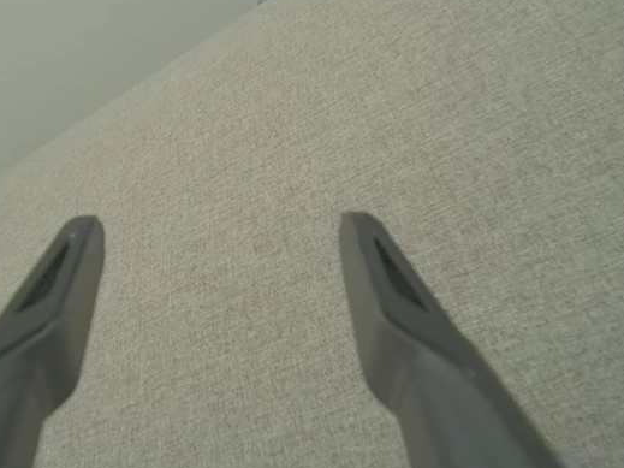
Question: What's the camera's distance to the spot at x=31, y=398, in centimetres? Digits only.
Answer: 7.3

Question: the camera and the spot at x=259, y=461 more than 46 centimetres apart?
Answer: No

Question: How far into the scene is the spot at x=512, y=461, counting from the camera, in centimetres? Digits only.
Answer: 7.1

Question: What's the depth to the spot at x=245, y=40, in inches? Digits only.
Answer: 15.4

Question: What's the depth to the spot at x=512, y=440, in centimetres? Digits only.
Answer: 7.3

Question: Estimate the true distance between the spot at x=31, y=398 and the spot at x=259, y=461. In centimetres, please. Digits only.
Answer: 14.3

